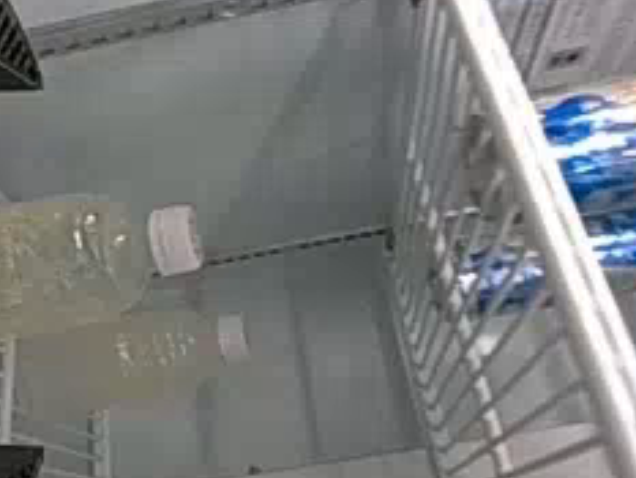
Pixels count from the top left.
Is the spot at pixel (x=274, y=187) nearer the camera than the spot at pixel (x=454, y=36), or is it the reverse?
spot at pixel (x=454, y=36)
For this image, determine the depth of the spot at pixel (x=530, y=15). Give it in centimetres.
35.2
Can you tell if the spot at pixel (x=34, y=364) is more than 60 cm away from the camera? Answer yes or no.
no
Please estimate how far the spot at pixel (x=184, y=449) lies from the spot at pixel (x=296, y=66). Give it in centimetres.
34.3
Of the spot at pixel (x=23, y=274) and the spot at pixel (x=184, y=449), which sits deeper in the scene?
spot at pixel (x=184, y=449)
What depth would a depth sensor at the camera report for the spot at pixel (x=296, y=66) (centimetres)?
34.9
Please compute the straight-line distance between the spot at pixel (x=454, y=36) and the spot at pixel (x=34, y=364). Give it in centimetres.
31.1
